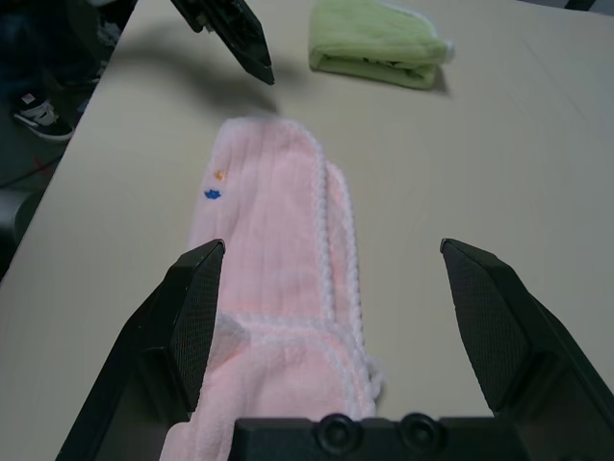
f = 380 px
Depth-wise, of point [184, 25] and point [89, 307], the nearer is point [89, 307].
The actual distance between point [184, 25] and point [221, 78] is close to 0.113 m.
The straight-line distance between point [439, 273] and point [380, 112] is 0.200 m.
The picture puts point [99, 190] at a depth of 0.299 m.
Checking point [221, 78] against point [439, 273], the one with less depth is point [439, 273].
